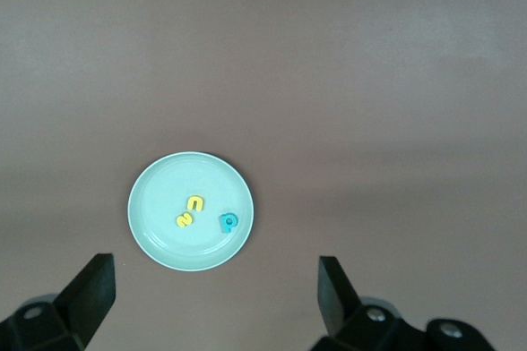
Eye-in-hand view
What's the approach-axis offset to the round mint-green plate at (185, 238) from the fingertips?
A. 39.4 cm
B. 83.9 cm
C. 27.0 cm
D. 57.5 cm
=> A
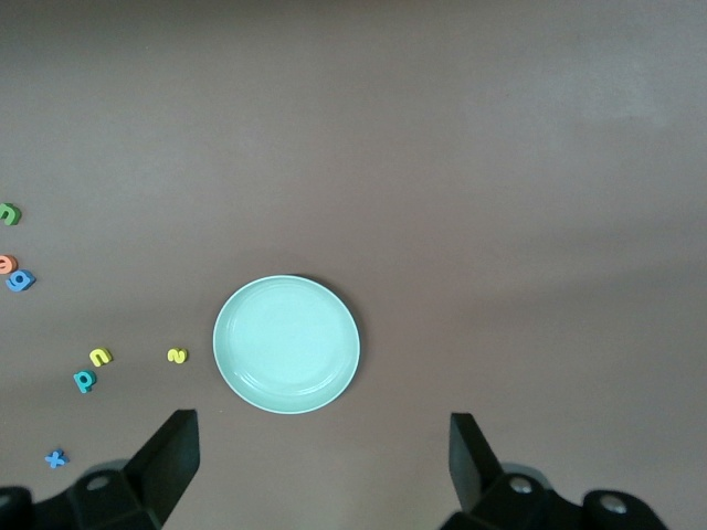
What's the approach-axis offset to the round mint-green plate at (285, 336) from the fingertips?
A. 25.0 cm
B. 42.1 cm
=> B
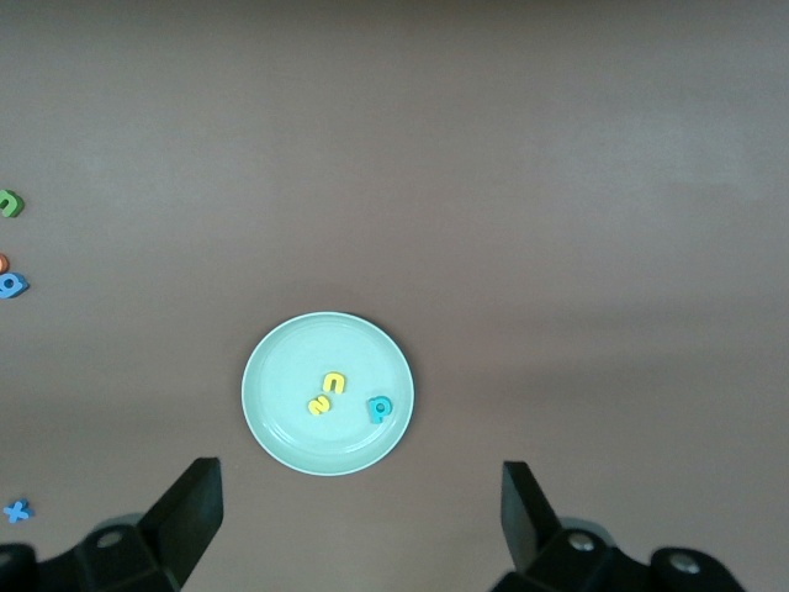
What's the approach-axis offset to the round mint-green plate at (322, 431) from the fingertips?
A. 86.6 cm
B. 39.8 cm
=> B
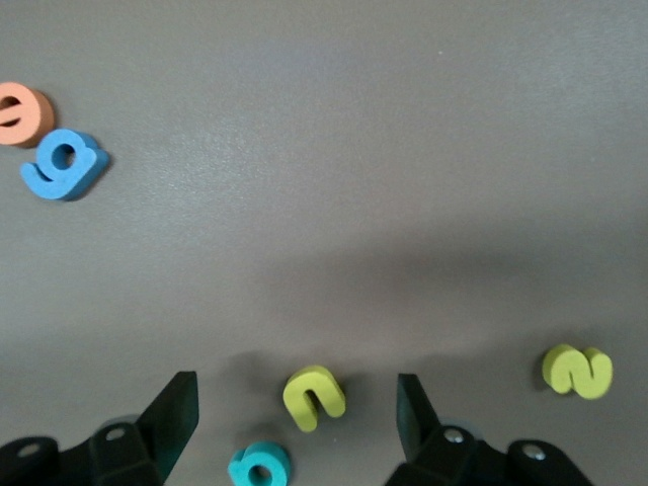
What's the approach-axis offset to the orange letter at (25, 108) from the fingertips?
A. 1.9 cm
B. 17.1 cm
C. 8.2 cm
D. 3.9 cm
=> A
